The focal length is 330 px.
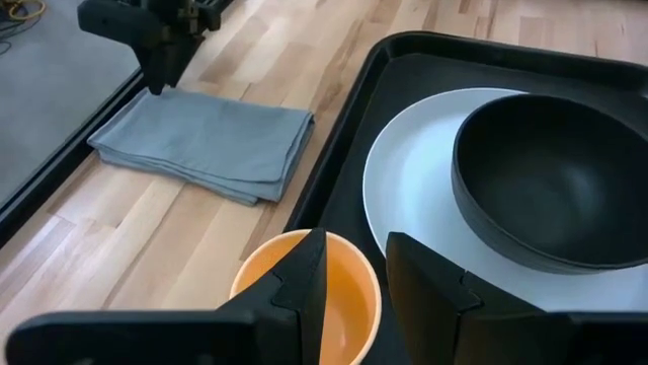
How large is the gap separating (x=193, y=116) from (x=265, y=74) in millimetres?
112

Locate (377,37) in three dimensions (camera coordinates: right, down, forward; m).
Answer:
(0.072, -0.213, 0.470)

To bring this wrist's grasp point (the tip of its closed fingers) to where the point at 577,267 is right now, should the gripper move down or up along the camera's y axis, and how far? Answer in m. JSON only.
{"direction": "down", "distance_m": 0.030}

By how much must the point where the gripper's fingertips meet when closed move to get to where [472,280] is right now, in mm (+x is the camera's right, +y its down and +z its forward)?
(21, 1, -40)

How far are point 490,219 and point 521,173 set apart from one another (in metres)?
0.114

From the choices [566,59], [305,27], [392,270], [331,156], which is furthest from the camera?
[305,27]

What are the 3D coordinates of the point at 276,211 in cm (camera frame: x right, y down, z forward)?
(-4.9, 2.5, 32.3)

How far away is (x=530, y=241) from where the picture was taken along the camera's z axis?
0.276 meters

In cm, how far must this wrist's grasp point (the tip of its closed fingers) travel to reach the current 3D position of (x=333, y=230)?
19.6

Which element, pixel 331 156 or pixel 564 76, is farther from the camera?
pixel 564 76

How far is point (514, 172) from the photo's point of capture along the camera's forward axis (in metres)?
0.302

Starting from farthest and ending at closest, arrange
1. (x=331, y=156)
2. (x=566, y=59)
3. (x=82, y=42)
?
(x=82, y=42) > (x=566, y=59) > (x=331, y=156)

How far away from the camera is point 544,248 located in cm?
26.9

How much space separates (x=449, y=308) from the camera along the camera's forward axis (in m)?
0.062

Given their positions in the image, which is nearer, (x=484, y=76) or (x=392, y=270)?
(x=392, y=270)

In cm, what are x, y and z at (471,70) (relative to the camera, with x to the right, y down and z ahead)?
(18.3, -14.5, 41.2)

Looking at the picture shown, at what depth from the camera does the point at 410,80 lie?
408 millimetres

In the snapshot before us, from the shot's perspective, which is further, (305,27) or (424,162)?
(305,27)

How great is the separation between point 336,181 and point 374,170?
0.042 m

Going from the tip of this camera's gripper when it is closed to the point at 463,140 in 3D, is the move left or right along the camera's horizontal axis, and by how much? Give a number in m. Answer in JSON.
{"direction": "right", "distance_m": 0.101}

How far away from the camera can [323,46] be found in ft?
1.526

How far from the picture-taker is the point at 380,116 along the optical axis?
1.238 feet

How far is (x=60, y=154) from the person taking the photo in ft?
1.177

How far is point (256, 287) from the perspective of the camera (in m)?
0.067

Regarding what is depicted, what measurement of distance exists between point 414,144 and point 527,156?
103 mm

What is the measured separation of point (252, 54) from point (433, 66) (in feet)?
0.817

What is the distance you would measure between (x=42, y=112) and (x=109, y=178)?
201.9cm
